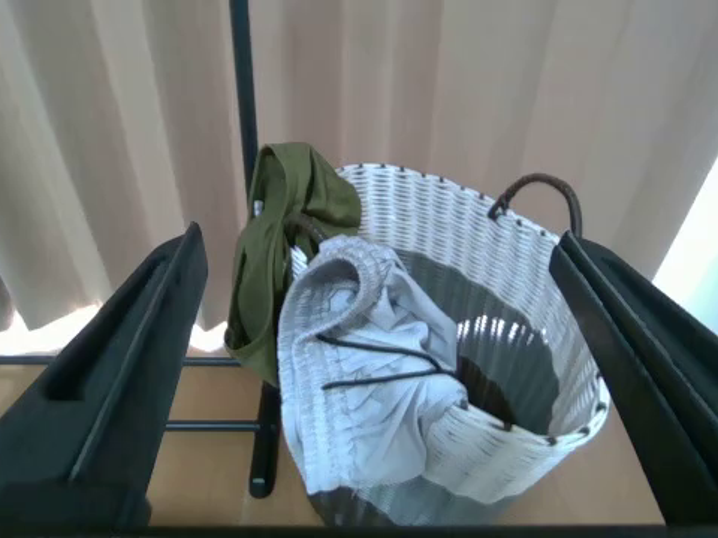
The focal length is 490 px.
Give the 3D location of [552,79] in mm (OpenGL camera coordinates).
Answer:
(350, 343, -883)

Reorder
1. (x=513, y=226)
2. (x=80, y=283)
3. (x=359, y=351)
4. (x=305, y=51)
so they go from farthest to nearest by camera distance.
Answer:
(x=80, y=283), (x=305, y=51), (x=513, y=226), (x=359, y=351)

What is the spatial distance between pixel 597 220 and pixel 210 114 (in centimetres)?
80.2

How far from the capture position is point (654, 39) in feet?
2.691

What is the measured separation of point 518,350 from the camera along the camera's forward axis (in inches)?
27.78

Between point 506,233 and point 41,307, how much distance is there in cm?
91.7

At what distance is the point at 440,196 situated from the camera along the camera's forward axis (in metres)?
0.729

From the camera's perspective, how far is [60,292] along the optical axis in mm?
961

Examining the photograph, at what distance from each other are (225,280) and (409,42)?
58.8 centimetres

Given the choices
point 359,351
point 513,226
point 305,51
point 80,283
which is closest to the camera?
point 359,351

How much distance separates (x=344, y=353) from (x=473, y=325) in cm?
39.4

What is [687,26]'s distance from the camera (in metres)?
0.795

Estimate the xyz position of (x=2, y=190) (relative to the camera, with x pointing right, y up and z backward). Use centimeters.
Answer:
(-62.2, 13.7, -81.9)

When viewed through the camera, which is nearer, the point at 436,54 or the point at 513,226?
the point at 513,226

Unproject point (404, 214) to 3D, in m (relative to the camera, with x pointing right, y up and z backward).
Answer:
(0.074, 0.089, -0.799)

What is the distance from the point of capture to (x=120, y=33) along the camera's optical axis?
2.362 ft

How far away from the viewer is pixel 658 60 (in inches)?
32.63

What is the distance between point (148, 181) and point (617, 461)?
39.20 inches

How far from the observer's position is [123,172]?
0.832 meters

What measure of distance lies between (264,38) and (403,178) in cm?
31.2

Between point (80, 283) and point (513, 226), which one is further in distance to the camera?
point (80, 283)

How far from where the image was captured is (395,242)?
0.817 metres

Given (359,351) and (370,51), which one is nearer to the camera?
(359,351)
